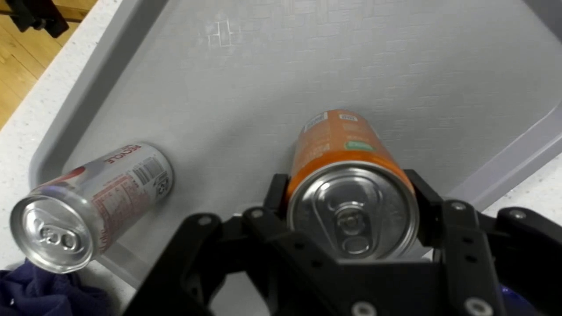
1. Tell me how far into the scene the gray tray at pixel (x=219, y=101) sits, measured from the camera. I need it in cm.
26.1 cm.
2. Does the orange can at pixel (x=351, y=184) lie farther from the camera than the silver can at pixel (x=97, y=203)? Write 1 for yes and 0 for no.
0
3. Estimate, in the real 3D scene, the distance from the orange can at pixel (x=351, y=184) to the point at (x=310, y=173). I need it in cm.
1.8 cm.
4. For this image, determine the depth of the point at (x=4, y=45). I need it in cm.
119.7 cm.
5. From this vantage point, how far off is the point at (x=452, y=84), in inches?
9.2 in.
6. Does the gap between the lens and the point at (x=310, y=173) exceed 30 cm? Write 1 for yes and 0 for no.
0
